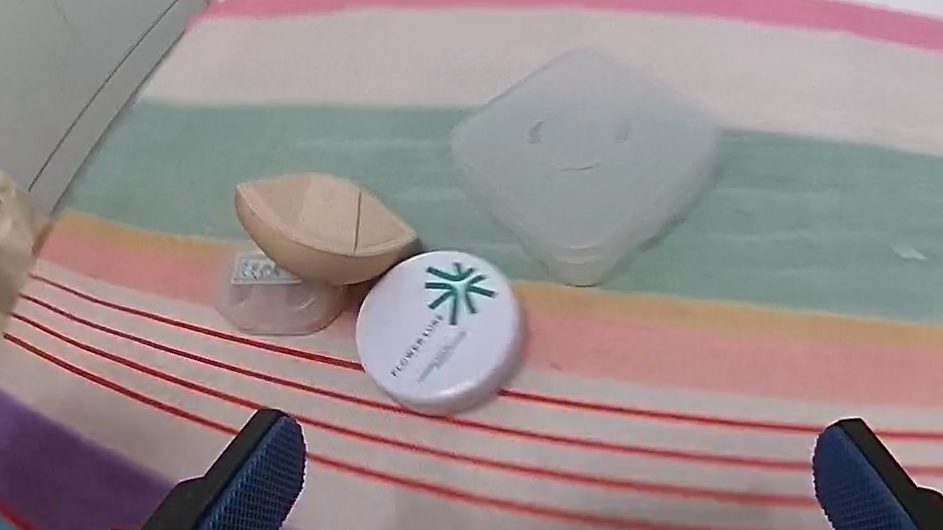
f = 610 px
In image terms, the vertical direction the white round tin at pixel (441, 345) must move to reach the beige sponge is up.
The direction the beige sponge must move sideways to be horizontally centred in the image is right.
